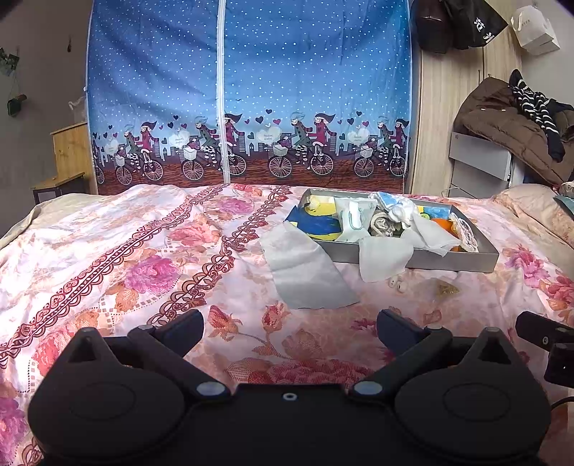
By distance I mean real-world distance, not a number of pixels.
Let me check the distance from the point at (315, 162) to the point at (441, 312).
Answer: Approx. 91.4 cm.
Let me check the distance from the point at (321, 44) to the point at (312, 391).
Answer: Approx. 115.6 cm.
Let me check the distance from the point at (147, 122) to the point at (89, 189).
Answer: Approx. 60.7 cm.
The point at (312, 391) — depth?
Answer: Approx. 6.1 cm.
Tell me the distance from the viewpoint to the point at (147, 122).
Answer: Approx. 93.6 cm.
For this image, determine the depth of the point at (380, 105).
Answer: Approx. 98.3 cm.
